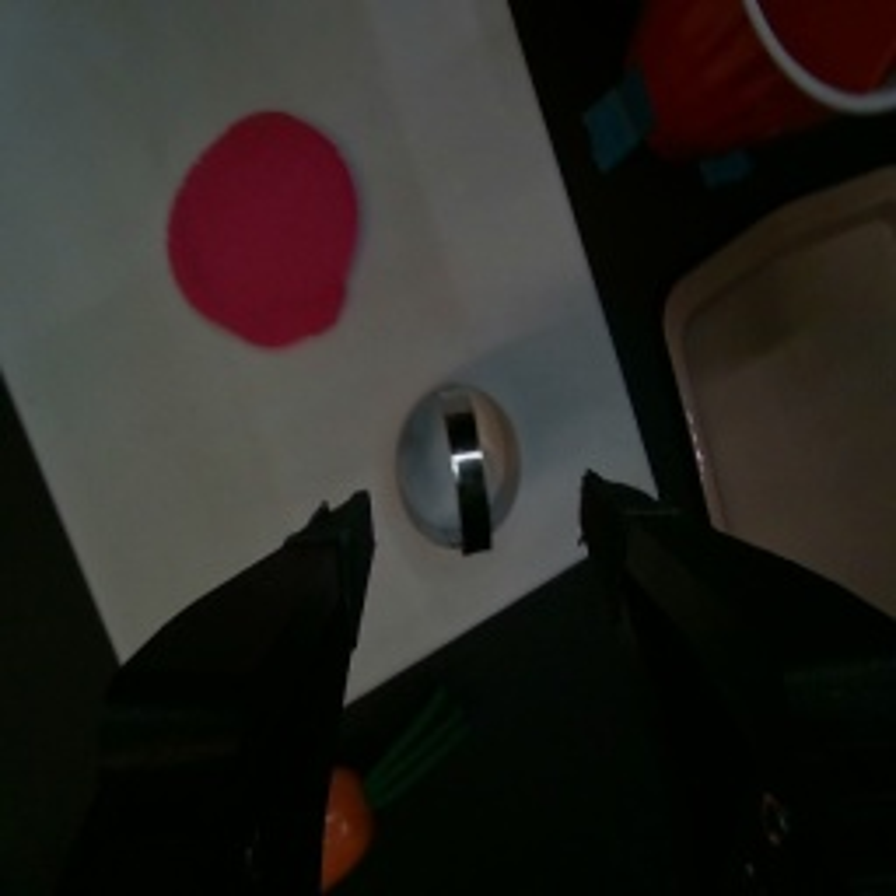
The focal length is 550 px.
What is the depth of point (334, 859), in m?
0.254
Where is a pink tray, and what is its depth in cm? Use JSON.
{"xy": [789, 355], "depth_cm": 28.4}
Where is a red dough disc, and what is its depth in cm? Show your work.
Position in the image: (264, 229)
Opposite edges: (171, 206), (355, 248)
Span in pixels = √((355 − 171)² + (248 − 206)²) = 189 px
True span ≈ 8.6 cm
Distance from the camera = focal length × true span ÷ span in pixels = 550 × 8.6 ÷ 189 = 25.0 cm
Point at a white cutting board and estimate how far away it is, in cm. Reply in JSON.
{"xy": [439, 145], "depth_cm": 26.5}
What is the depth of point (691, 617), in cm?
9.3
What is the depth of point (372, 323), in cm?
26.6
